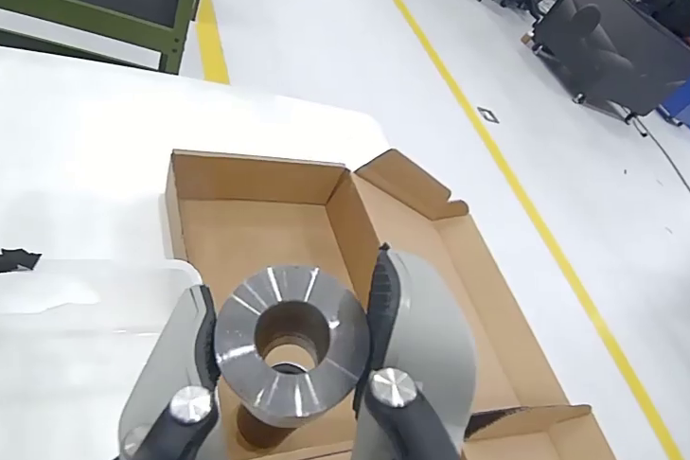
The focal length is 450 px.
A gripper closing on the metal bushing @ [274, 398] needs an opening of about 3.8cm.
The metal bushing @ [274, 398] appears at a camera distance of 10.8cm.
